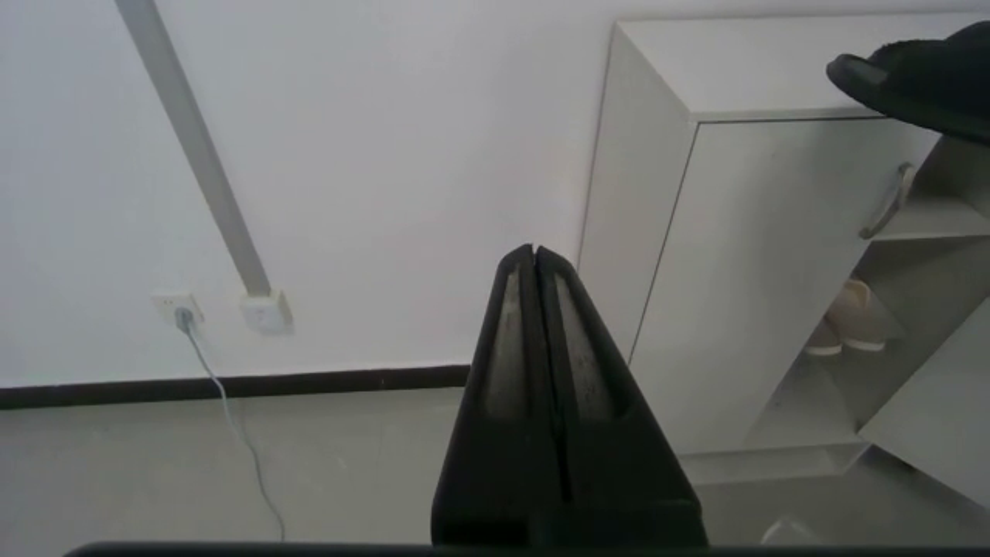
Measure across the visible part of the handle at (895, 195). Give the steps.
Actual span ≈ 8.9 cm
Edge pixels: (869, 239), (913, 166)
Span in pixels = √((913 - 869)² + (239 - 166)²) = 85 px
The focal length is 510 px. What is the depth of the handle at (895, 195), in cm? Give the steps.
Distance = focal length · actual span / span in pixels = 510 · 8.9 / 85 = 53.4 cm
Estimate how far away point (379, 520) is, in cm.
96.9
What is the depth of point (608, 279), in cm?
74.6
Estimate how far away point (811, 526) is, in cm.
97.7
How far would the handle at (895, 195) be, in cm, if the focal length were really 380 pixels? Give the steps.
Distance = focal length · actual span / span in pixels = 380 · 8.9 / 85 = 39.8 cm
